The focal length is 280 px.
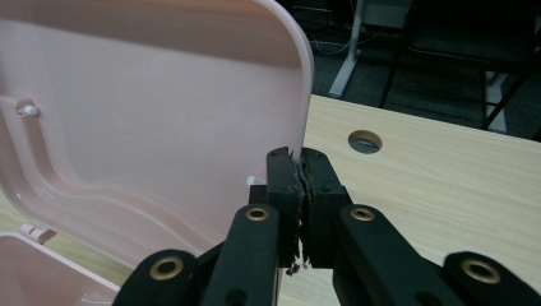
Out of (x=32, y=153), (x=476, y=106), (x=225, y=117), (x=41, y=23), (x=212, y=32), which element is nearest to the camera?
(x=212, y=32)

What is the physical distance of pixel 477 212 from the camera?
329 mm

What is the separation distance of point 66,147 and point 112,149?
44 millimetres

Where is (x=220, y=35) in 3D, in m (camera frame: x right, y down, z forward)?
(-0.023, -0.054, 0.127)

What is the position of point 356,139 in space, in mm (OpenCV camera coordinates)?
(133, -20, 427)

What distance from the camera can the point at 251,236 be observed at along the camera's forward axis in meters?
0.062

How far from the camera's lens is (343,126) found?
43.7 cm

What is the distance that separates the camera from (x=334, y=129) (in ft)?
1.423

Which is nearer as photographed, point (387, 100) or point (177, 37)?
point (177, 37)

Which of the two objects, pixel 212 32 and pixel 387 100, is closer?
pixel 212 32

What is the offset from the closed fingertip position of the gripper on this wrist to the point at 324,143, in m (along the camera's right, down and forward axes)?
(0.073, -0.020, 0.303)

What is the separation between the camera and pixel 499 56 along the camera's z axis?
0.948 m

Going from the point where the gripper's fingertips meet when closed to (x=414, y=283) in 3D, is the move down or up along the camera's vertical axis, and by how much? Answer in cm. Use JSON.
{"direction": "down", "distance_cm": 1.7}

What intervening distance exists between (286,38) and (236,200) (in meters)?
0.097

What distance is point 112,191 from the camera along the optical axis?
203 mm

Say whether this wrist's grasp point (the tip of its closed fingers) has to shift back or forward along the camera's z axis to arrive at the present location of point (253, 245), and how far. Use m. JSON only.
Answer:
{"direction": "back", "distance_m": 0.053}

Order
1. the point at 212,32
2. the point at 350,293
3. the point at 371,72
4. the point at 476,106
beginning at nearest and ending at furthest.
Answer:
the point at 350,293 < the point at 212,32 < the point at 476,106 < the point at 371,72

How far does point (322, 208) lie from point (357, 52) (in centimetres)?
182.9

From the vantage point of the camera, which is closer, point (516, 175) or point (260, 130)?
point (260, 130)

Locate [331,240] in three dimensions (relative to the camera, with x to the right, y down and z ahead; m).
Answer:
(0.017, 0.025, 0.077)

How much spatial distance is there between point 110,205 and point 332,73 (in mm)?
1589

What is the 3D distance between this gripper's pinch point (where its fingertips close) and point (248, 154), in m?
0.041

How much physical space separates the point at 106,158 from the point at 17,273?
11.8cm

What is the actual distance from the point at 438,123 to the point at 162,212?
16.80 inches

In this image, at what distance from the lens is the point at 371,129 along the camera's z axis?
430 millimetres

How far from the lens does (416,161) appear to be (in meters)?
0.385

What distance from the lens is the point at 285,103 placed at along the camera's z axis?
12.0 centimetres
